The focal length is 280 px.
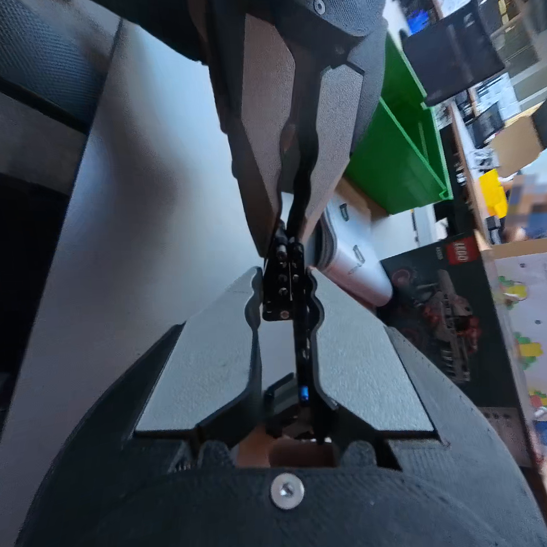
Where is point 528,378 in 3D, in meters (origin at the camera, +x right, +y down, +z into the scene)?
(0.362, 0.150, 0.371)

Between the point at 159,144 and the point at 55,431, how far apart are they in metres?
0.204

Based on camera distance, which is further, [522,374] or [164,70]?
[522,374]

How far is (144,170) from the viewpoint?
21.9cm

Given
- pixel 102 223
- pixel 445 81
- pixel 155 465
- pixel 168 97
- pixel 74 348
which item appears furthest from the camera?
pixel 445 81

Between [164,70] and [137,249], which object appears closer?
[137,249]

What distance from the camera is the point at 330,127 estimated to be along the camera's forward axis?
5.87 inches

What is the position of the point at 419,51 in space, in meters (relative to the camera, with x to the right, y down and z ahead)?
(0.735, -1.093, 1.479)

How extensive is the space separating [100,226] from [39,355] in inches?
3.23

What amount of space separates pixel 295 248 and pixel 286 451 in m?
0.096

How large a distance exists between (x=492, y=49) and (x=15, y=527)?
193.0 cm

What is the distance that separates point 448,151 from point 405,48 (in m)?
0.874

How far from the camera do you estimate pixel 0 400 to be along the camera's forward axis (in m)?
0.210

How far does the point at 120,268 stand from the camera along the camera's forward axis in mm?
186

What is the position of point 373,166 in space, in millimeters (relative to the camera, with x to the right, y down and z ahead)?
(150, -157, 429)

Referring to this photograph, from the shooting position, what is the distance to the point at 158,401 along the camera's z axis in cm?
6.8

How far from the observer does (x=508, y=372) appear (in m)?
0.278

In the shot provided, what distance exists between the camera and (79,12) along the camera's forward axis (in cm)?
111.3

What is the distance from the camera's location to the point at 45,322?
15.2cm

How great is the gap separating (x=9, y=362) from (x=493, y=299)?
46.9 centimetres

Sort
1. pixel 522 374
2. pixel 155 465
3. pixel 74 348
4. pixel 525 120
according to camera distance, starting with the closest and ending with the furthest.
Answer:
1. pixel 155 465
2. pixel 74 348
3. pixel 522 374
4. pixel 525 120

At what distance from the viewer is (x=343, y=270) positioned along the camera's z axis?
321 mm

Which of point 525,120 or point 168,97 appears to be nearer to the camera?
point 168,97
